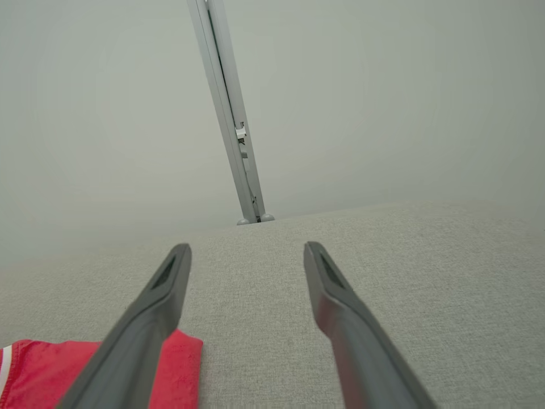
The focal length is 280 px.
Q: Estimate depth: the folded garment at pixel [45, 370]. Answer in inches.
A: 8.5 in
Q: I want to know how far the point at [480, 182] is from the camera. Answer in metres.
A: 0.767 m
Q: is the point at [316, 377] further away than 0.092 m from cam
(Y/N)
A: Y
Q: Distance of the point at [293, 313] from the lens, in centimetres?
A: 28.2 cm
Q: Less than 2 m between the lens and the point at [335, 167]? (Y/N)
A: Y
